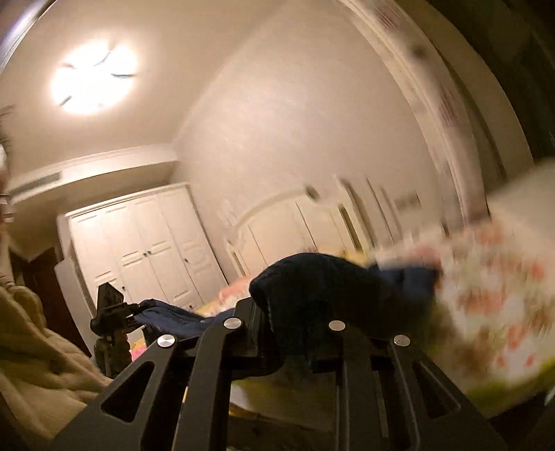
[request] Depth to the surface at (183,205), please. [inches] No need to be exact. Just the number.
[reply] 101
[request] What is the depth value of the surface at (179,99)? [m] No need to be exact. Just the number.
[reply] 1.92
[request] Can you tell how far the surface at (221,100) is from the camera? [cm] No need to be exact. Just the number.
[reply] 193
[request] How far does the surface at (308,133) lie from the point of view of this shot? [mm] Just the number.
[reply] 1509
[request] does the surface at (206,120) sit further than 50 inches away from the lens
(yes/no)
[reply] Yes.
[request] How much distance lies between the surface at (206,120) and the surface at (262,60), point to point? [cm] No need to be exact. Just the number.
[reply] 97
